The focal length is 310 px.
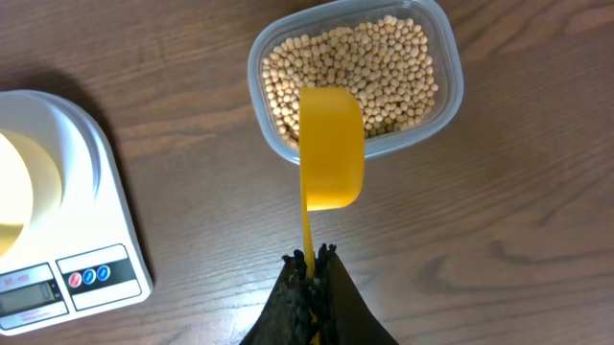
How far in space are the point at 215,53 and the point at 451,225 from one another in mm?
292

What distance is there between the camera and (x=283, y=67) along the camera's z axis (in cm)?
25.4

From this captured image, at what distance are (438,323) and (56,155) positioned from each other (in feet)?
1.298

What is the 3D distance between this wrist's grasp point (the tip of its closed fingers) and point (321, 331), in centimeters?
3.4

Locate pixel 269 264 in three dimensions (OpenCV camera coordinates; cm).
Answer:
(-3.5, 9.4, 31.3)

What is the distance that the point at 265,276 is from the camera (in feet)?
1.028

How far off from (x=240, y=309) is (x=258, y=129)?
182mm

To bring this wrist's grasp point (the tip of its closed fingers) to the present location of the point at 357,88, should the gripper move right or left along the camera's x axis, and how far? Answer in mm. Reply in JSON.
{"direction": "right", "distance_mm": 44}

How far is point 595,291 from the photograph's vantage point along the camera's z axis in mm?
317

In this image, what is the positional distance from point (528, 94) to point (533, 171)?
3.06 inches

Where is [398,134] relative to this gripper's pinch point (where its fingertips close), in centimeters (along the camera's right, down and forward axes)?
(7.3, -6.3, 14.6)

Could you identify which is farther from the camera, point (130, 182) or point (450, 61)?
point (130, 182)

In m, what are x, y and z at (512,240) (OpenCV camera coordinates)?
(0.213, 0.070, 0.314)

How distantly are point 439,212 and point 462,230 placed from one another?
0.030 m

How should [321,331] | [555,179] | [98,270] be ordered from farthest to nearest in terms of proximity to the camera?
[555,179] → [98,270] → [321,331]

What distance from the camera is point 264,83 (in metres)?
0.245

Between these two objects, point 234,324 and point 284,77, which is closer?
point 284,77

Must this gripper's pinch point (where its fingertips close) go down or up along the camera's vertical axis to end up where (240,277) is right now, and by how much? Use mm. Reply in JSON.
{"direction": "down", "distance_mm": 72}

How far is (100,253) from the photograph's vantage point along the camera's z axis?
0.290 m

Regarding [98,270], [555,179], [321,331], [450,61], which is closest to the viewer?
[321,331]

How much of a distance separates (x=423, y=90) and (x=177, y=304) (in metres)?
0.309

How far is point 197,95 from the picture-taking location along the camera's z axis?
0.307m

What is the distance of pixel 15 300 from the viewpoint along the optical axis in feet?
0.961

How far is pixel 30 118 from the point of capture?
0.875 feet

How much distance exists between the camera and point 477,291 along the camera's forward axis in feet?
1.036

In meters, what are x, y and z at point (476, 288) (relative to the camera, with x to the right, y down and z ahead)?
(0.176, 0.121, 0.316)

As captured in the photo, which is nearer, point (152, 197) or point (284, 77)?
point (284, 77)
